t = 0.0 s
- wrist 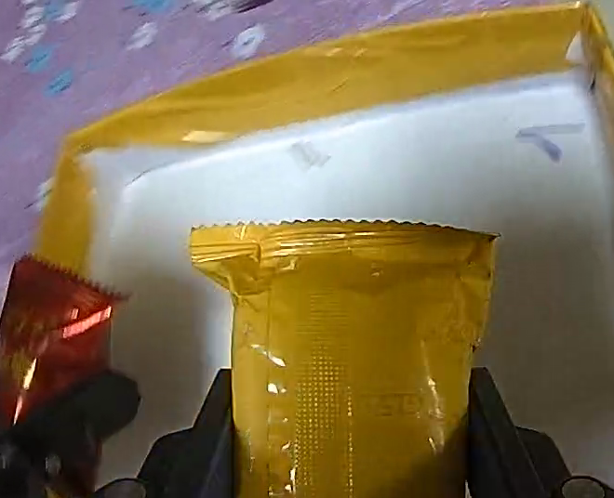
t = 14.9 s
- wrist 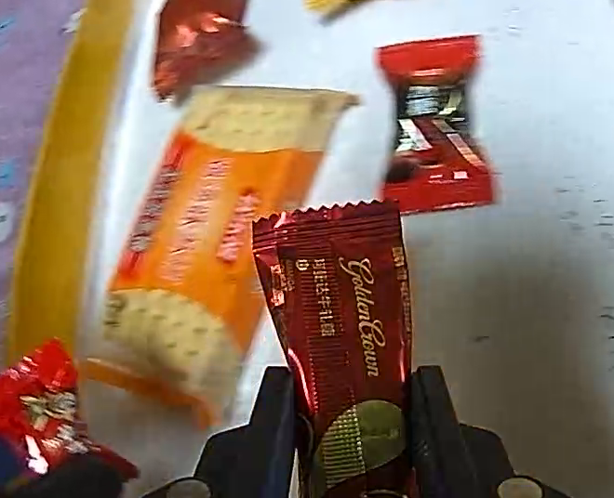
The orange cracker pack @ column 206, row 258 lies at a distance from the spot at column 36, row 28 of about 274 millimeters.
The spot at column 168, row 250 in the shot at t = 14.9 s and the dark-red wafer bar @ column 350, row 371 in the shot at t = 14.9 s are 98 millimeters apart.
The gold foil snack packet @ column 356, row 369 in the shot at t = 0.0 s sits 101 millimeters from the camera.
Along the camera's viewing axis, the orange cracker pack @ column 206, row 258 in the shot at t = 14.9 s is 185 millimeters out.
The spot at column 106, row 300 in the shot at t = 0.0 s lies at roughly 158 millimeters from the camera.
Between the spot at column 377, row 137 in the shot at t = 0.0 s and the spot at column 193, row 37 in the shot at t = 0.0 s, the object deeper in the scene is the spot at column 193, row 37 in the shot at t = 0.0 s.
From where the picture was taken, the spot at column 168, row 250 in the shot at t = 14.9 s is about 193 millimeters away.
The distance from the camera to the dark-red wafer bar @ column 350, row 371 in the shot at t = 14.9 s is 117 millimeters.
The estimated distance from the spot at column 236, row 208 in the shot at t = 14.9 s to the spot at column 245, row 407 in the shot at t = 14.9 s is 65 millimeters.
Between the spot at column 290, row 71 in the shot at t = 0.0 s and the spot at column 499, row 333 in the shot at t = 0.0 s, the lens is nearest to the spot at column 499, row 333 in the shot at t = 0.0 s.
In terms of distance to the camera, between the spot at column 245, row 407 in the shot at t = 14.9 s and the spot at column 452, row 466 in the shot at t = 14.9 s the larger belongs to the spot at column 245, row 407 in the shot at t = 14.9 s.
